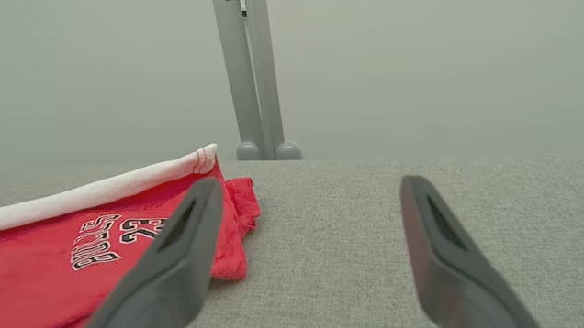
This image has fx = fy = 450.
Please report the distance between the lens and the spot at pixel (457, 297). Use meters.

0.077 meters

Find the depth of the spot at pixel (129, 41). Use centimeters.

68.8 centimeters

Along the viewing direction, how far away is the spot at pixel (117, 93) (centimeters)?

73.7 centimeters

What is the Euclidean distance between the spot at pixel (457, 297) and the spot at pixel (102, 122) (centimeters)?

78.0 centimeters

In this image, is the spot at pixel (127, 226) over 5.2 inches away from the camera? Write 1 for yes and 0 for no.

1

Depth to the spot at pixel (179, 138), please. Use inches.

29.9 inches

